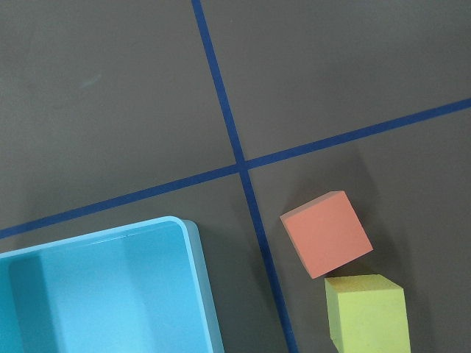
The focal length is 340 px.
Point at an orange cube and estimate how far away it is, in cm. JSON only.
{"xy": [325, 234], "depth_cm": 31.3}
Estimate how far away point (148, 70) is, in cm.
38.9
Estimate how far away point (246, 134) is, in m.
0.380
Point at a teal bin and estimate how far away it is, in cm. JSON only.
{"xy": [103, 293], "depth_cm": 37.6}
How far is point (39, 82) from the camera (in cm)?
39.4
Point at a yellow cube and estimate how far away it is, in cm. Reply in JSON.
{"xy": [369, 313], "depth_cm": 30.7}
